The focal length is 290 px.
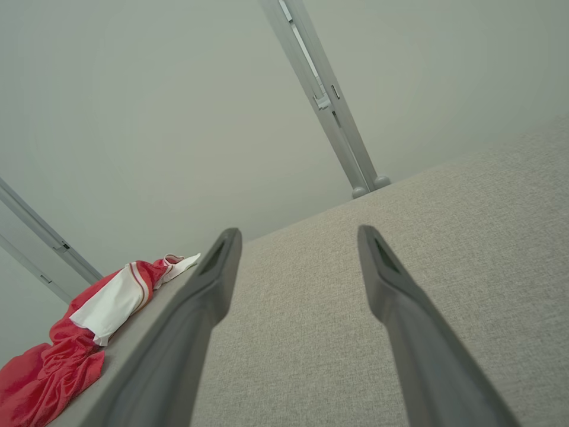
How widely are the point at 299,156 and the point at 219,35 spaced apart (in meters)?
0.333

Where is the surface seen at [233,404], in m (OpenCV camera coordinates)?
(-0.046, 0.173, 0.263)

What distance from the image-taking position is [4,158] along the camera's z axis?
89.0 centimetres

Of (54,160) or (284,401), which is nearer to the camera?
(284,401)

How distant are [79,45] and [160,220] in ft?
1.647

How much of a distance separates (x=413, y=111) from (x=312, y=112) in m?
0.240

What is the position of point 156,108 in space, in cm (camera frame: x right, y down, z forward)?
(-32.8, -27.1, 75.2)

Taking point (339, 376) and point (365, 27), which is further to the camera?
point (365, 27)

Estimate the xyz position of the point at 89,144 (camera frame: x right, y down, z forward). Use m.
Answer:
(-0.553, -0.196, 0.828)

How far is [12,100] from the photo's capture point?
2.590 ft

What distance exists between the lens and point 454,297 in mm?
236

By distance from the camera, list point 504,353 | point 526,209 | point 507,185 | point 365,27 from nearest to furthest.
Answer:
point 504,353 → point 526,209 → point 507,185 → point 365,27

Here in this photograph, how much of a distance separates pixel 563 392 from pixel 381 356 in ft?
0.363

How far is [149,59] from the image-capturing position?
0.696 metres

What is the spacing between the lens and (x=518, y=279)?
221 millimetres

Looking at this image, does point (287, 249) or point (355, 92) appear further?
point (355, 92)

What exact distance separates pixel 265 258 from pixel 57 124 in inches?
30.50

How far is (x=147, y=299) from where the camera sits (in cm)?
54.7

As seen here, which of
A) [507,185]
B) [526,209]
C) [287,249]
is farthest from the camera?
[287,249]

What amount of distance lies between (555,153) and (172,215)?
0.890 metres

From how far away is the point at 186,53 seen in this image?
2.225ft

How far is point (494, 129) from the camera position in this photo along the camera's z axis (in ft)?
2.228

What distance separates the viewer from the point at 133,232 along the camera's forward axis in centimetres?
97.0
